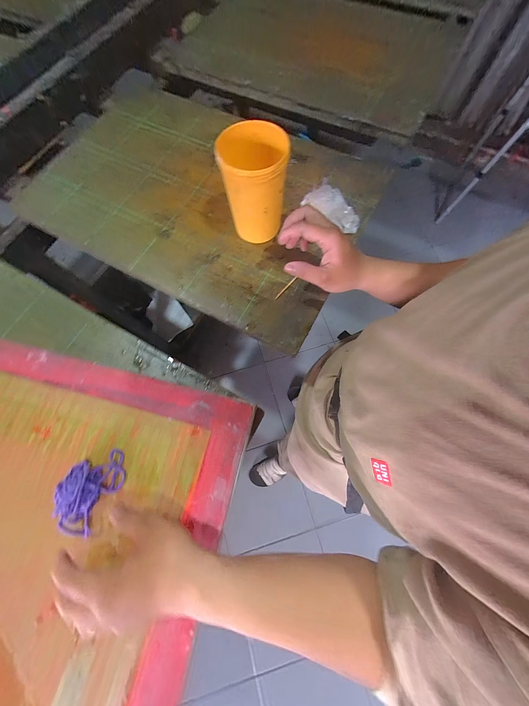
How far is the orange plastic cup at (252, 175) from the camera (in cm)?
34.5
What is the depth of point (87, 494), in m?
0.242
